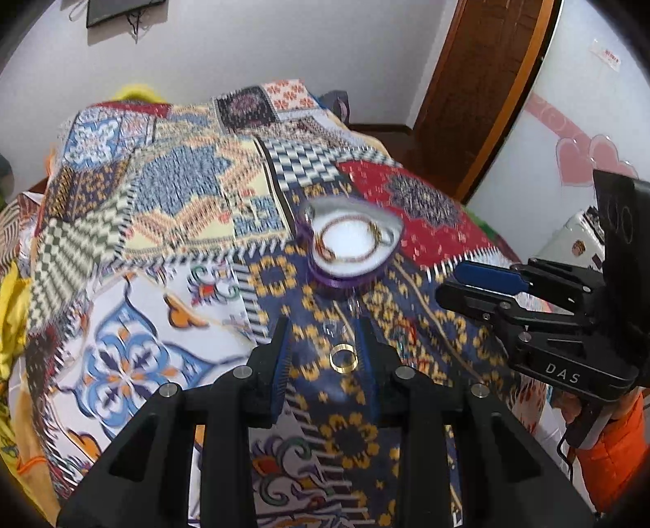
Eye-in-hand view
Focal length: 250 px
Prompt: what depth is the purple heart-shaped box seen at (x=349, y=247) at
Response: about 0.211 metres

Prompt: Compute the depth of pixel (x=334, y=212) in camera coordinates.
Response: about 0.232 metres

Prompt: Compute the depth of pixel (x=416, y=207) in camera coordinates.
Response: about 0.288 metres

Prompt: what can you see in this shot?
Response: patterned cloth, purple container, bracelet, ring, black grippers, door, heart decorations, yellow fabric, orange sleeve

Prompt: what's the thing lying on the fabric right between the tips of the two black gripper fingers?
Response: it's a small gold-coloured ring.

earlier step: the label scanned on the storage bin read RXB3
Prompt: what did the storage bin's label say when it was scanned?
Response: the storage bin's label read RXB3.

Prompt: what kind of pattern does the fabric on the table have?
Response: it's a patchwork of floral, checkered and ornate tile-like designs.

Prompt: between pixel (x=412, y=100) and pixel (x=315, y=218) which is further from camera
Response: pixel (x=412, y=100)

